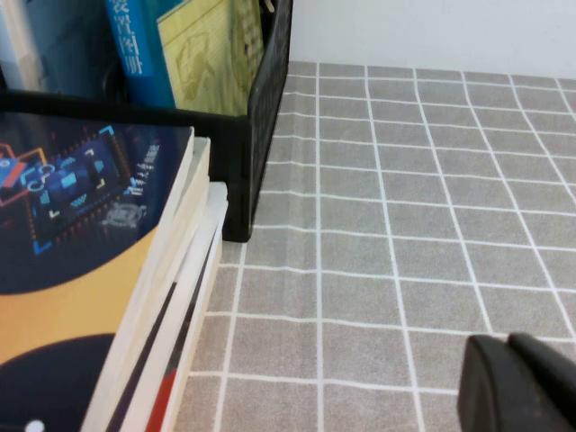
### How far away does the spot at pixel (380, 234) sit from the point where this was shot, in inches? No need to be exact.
The spot at pixel (380, 234) sits about 15 in away.

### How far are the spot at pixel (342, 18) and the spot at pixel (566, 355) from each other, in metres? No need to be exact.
My estimate is 0.38 m.

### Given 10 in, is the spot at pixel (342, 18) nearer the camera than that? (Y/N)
N

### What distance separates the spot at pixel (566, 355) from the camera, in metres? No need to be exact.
Close to 0.32 m.

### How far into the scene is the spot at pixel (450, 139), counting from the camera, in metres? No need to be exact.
I'd say 0.48 m.

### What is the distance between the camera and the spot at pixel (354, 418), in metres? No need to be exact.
The camera is 0.27 m from the spot at pixel (354, 418).

